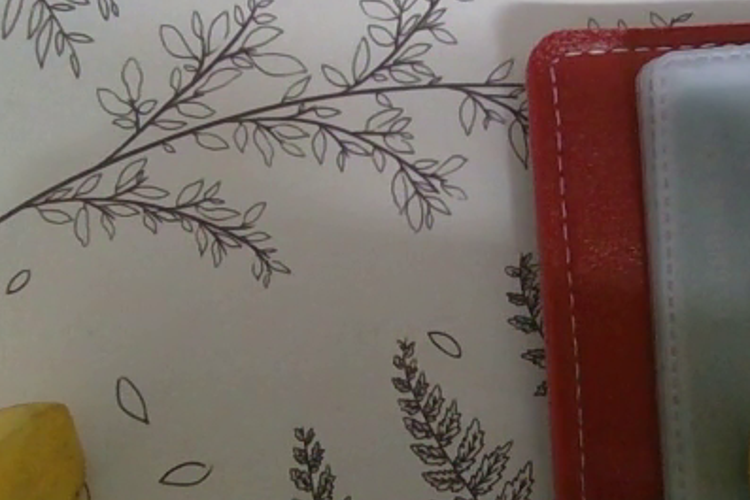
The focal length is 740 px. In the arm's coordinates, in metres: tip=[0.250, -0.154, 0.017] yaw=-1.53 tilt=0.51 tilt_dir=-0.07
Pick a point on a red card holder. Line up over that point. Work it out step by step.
Red card holder: pixel (584, 68)
Spot straight below the gripper: (440, 418)
Gap right in the picture ~ 0.018 m
Gap up in the picture ~ 0.046 m
Picture right, in the arm's axes = (cos(yaw), sin(yaw)) = (cos(-1.53), sin(-1.53)) = (0.041, -0.999)
Picture up, in the arm's axes = (-sin(yaw), cos(yaw)) = (0.999, 0.041)
Move = gap right * picture right + gap up * picture up = 0.018 * (0.041, -0.999) + 0.046 * (0.999, 0.041) = (0.047, -0.016) m
Goal = tip + move = (0.250, -0.154) + (0.047, -0.016) = (0.297, -0.170) m
Distance to move = sqrt(0.047**2 + (-0.016)**2) = 0.050 m
Already lined up (within 0.02 m)? 0.050 >= 0.02, so no
